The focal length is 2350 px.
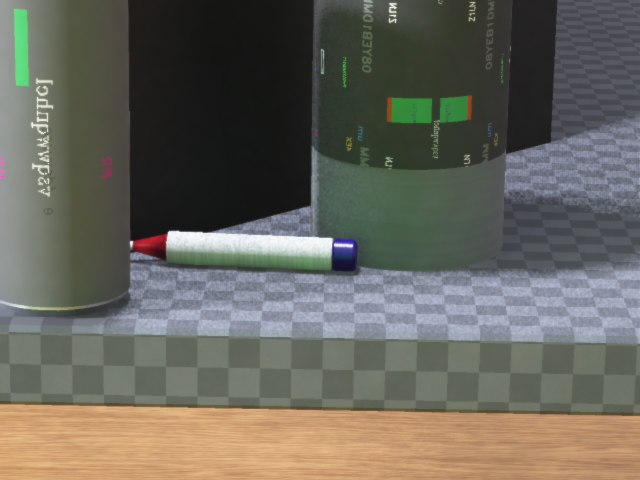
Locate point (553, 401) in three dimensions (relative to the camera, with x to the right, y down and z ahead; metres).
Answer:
(0.083, 0.057, 0.832)

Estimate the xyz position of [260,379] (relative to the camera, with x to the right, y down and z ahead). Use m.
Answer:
(-0.021, 0.049, 0.831)

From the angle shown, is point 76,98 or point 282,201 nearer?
point 76,98

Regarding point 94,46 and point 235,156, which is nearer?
point 94,46

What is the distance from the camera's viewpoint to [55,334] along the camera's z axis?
2.712ft

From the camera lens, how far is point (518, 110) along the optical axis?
3.475 ft

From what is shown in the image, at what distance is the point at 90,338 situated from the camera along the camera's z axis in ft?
2.713

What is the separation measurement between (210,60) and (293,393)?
15.4cm

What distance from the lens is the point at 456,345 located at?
82.6 centimetres

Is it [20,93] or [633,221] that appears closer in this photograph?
[20,93]

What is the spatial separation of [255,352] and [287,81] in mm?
161

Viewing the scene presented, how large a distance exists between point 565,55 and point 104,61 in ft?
1.605

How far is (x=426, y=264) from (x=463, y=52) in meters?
0.083

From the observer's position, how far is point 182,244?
2.922ft

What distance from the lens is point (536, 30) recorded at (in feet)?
3.463

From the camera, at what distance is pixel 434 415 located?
103.25 inches

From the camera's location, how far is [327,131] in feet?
2.937

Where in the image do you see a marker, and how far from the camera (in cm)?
(251, 251), 88.8 cm
